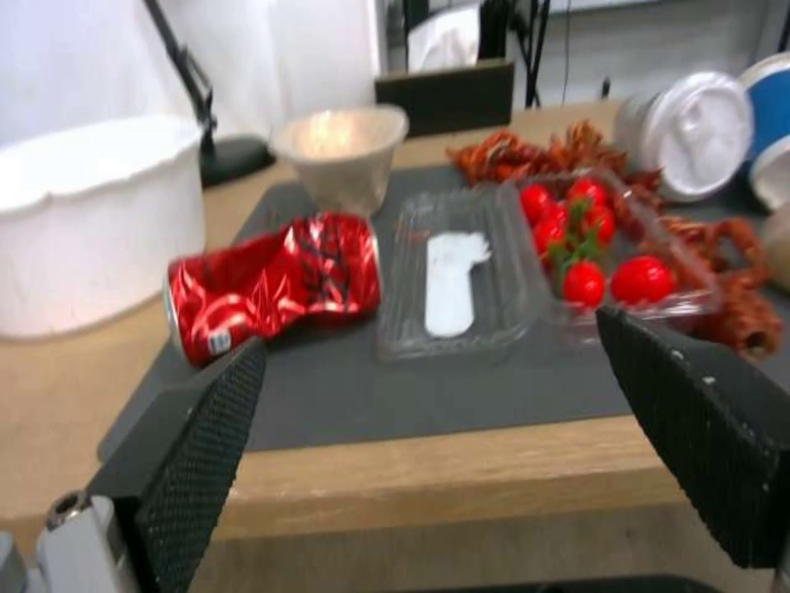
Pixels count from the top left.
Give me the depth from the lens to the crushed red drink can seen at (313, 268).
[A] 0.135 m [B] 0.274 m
[B] 0.274 m
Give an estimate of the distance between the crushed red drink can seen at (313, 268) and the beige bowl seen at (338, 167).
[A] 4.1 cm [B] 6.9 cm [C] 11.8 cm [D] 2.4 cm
[C] 11.8 cm
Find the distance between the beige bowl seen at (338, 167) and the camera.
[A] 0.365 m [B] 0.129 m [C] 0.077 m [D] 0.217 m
[A] 0.365 m
